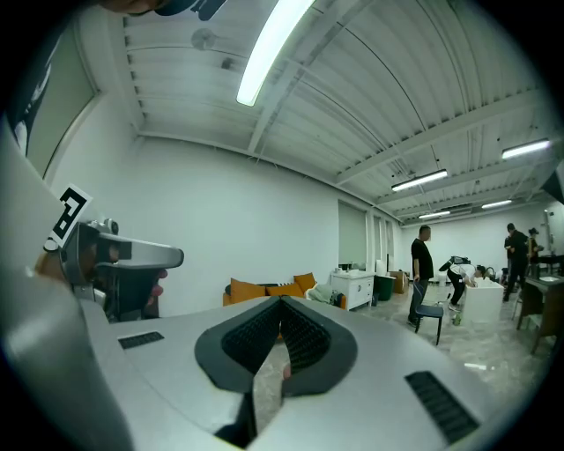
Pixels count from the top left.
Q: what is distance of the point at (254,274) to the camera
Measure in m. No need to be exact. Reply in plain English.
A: Looking through the camera, the point at (254,274) is about 1.92 metres away.
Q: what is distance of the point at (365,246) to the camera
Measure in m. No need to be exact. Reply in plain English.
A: Looking through the camera, the point at (365,246) is about 3.59 metres away.
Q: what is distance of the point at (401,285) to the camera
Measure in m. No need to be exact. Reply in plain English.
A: Looking through the camera, the point at (401,285) is about 3.09 metres away.
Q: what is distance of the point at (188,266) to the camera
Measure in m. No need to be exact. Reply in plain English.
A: Looking through the camera, the point at (188,266) is about 1.54 metres away.
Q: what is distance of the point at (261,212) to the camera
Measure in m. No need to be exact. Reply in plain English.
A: Looking through the camera, the point at (261,212) is about 2.11 metres away.
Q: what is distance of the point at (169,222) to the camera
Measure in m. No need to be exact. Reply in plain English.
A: Looking through the camera, the point at (169,222) is about 1.49 metres away.
